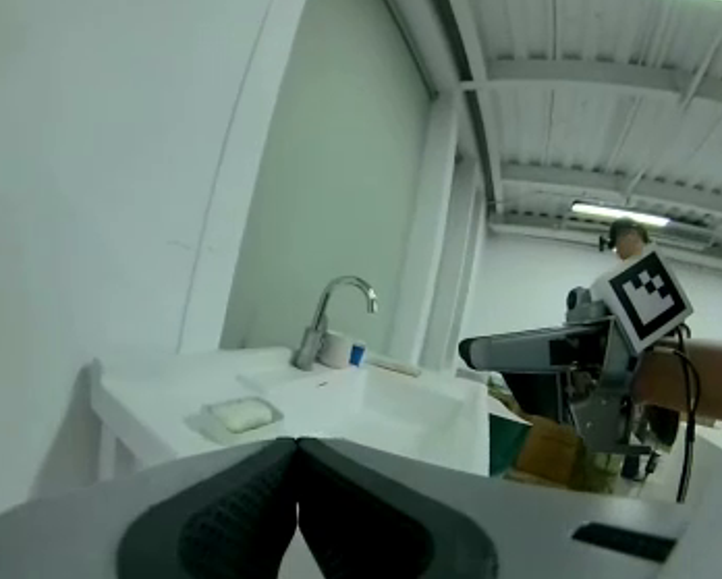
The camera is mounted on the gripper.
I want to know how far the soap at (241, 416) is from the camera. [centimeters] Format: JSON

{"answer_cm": 38.8}

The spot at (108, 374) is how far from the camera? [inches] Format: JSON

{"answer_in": 13.1}

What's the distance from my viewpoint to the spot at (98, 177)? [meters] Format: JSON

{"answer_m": 0.311}

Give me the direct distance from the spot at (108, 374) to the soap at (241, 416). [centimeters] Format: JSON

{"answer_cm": 19.7}

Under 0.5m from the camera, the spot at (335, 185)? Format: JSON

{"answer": false}

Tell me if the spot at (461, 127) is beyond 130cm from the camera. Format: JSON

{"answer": true}

